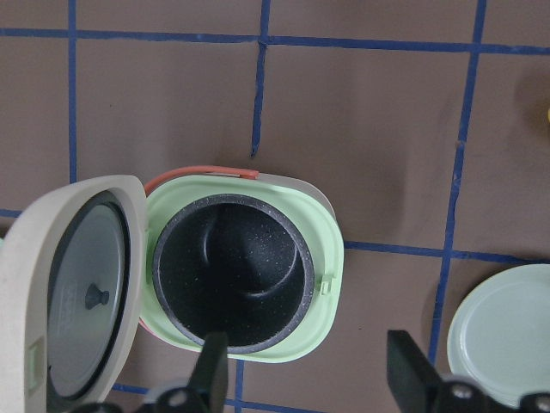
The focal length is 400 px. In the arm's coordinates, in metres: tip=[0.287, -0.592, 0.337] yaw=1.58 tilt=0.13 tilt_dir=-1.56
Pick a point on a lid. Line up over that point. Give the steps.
Lid: pixel (71, 253)
Going straight down, the gripper lands at: (319, 257)
Error right in the image: about -0.152 m
Error up in the image: about 0.024 m
Image right, in the arm's axes = (cos(yaw), sin(yaw)) = (cos(1.58), sin(1.58)) = (-0.009, 1.000)
Image up, in the arm's axes = (-sin(yaw), cos(yaw)) = (-1.000, -0.009)
Move = error right * image right + error up * image up = -0.152 * (-0.009, 1.000) + 0.024 * (-1.000, -0.009) = (-0.023, -0.152) m
Target = tip + move = (0.287, -0.592) + (-0.023, -0.152) = (0.264, -0.744) m
Distance to move = sqrt((-0.023)^2 + (-0.152)^2) = 0.154 m
Lined up already (within 0.02 m)? 0.154 >= 0.02, so no
